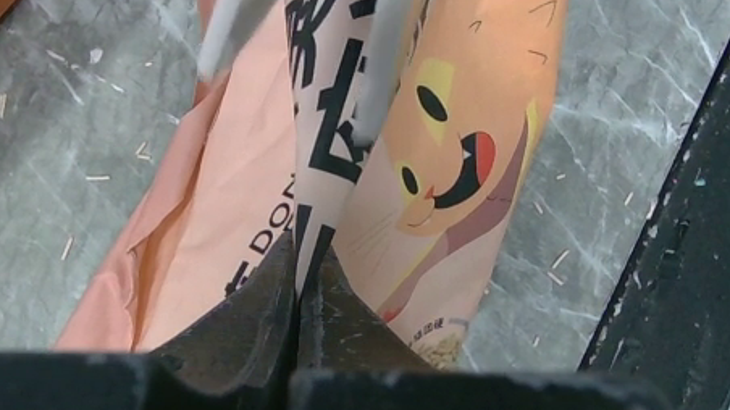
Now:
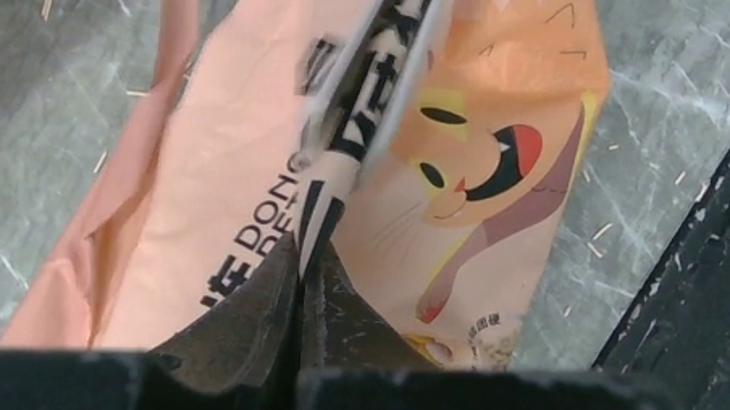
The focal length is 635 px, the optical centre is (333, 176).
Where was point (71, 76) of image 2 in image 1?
[31, 169]
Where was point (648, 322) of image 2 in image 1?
[616, 342]
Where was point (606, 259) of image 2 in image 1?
[567, 285]
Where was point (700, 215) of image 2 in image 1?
[652, 232]
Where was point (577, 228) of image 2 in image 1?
[536, 259]
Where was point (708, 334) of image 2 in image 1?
[675, 348]
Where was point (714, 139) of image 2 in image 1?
[657, 157]
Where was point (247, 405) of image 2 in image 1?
on the gripper
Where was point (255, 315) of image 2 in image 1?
on the gripper
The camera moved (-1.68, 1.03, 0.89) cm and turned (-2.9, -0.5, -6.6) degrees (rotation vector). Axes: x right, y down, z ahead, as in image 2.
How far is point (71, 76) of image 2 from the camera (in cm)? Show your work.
Same point in image 1: (31, 169)
Lens distortion: small
Corrected for the turn = (31, 169) rotated by (2.9, 0.5, 6.6) degrees = (41, 103)
Parallax in x = 41 - 71 = -30 px
Pixels from centre = 41 - 333 = -292 px
Depth = (focal length * move right - pixels from centre * move ahead) / parallax = (635 * (-1.68) - (-292) * 0.89) / (-30) = (-1066.8 - (-259.88)) / (-30) = -806.92 / (-30) = 26.9 cm
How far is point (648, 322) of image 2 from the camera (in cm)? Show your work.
Same point in image 1: (616, 342)
Lens distortion: small
Corrected for the turn = (616, 342) rotated by (2.9, 0.5, 6.6) degrees = (600, 340)
Parallax in x = 600 - 648 = -48 px
Pixels from centre = 600 - 333 = 267 px
Depth = (focal length * move right - pixels from centre * move ahead) / parallax = (635 * (-1.68) - 267 * 0.89) / (-48) = (-1066.8 - 237.63) / (-48) = -1304.43 / (-48) = 27.2 cm
